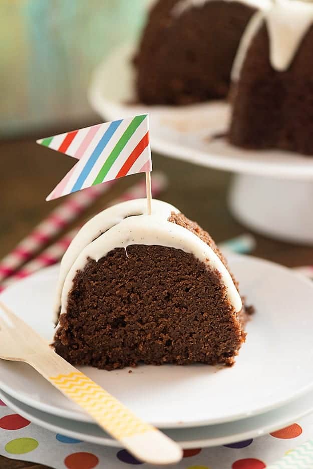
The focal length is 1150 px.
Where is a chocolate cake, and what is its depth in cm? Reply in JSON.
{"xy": [146, 292], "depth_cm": 50.5}
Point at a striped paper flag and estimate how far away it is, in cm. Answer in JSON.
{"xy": [102, 153], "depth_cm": 48.9}
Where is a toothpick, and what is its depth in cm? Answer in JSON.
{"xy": [148, 191], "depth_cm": 50.2}
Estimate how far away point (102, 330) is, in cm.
51.4
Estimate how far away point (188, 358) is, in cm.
51.3
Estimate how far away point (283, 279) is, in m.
0.570
